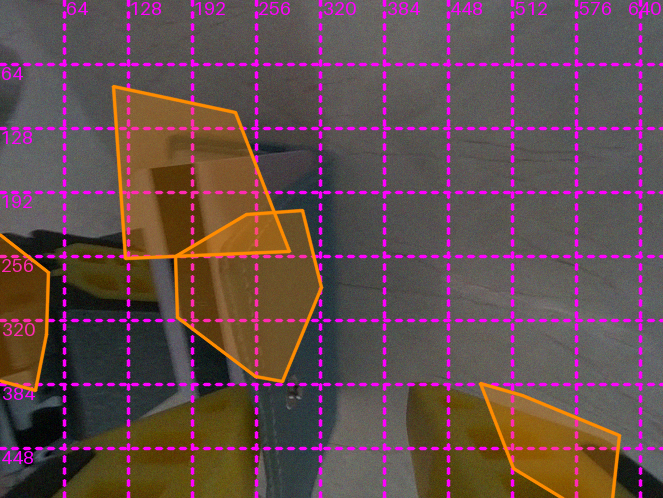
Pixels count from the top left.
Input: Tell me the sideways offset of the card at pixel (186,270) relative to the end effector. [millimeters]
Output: 43 mm to the left
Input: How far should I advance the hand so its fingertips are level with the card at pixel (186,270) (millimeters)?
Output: about 39 mm
